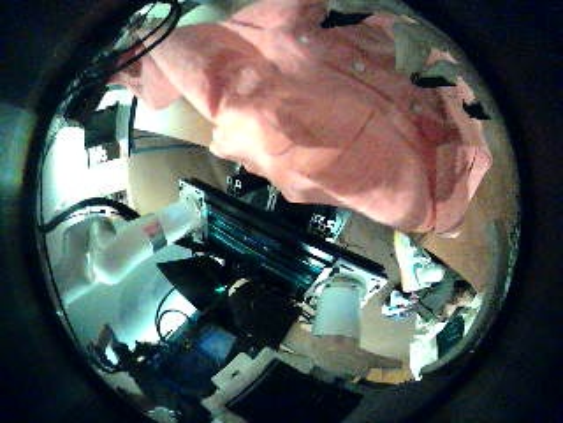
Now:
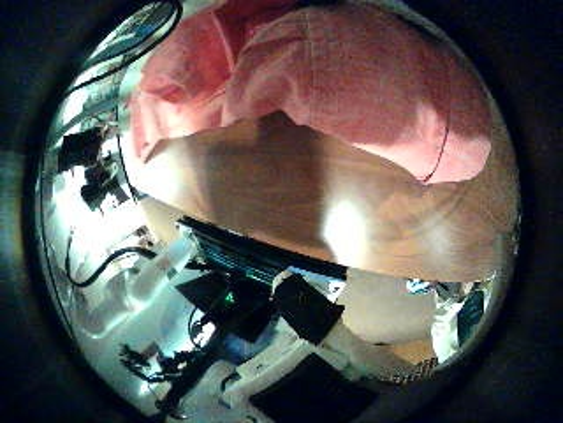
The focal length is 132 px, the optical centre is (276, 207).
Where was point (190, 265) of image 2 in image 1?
[183, 241]
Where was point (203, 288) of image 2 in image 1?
[189, 272]
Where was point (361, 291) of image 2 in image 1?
hidden
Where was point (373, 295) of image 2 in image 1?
hidden
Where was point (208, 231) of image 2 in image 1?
[228, 201]
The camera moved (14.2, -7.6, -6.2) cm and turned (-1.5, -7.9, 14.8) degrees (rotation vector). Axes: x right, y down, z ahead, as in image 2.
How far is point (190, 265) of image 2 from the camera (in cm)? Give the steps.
Same point in image 1: (183, 241)
Lens distortion: too large to triangulate
Estimated depth ≈ 45.5 cm
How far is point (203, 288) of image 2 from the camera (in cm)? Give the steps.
Same point in image 1: (189, 272)
Lens distortion: too large to triangulate
Estimated depth ≈ 43.3 cm
